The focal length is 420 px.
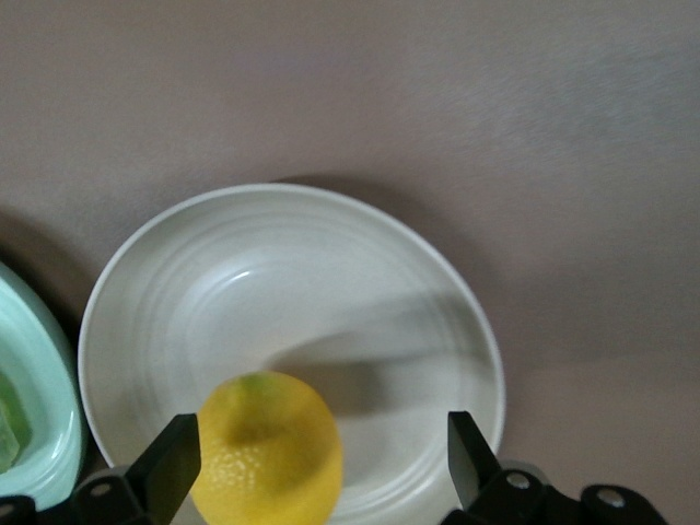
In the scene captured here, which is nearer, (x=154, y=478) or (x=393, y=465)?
(x=154, y=478)

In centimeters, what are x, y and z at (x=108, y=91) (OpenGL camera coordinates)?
(-10.9, 7.8, -18.8)

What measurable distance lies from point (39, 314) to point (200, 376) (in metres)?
0.085

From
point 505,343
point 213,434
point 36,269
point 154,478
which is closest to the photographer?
point 154,478

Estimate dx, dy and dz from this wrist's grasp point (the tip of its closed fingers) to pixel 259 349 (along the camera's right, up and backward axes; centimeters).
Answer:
(-3.4, 1.9, -3.9)

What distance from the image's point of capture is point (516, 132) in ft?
0.563

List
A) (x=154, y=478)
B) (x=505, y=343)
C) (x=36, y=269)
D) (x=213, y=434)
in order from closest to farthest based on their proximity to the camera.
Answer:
(x=154, y=478)
(x=213, y=434)
(x=505, y=343)
(x=36, y=269)

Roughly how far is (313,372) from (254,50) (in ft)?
0.478

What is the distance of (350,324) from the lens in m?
0.195

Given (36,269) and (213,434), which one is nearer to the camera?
(213,434)

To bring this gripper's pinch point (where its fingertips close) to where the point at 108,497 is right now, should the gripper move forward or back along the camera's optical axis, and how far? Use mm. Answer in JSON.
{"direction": "back", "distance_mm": 64}

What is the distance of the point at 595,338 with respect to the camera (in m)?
0.186

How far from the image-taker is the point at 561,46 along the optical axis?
0.162m

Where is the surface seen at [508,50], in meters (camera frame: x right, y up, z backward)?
(0.061, 0.084, -0.165)

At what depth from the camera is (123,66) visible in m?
0.185

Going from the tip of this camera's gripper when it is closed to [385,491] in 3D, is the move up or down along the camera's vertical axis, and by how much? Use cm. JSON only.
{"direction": "down", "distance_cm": 5.5}

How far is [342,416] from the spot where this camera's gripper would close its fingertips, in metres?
0.045

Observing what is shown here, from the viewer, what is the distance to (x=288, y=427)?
6.37 inches

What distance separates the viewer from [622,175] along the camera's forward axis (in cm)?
17.0

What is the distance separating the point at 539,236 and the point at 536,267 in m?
0.013

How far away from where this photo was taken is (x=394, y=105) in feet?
0.574

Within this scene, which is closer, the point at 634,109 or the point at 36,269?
the point at 634,109

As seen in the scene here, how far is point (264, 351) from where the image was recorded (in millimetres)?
203

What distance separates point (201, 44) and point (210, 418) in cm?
15.5

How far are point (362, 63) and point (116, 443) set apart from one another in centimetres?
21.6

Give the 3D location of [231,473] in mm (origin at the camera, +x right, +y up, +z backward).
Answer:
(-44, -76, -153)

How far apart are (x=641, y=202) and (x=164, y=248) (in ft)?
0.665
